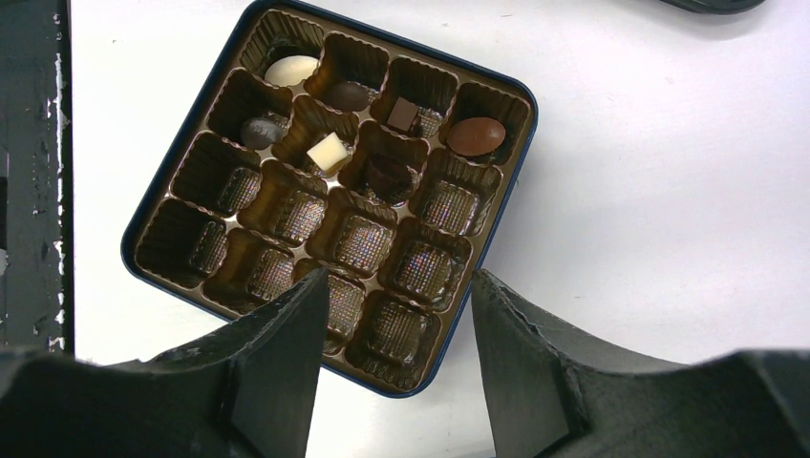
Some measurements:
remaining fingertip advance to the round brown chocolate near [347, 95] (mm): 156
lateral correction for the round brown chocolate near [347, 95]: left
approach-axis distance from the jaw tips to the brown gridded liner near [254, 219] (mm): 80
TCP lateral offset to the brown gridded liner (mm): 87 to the left
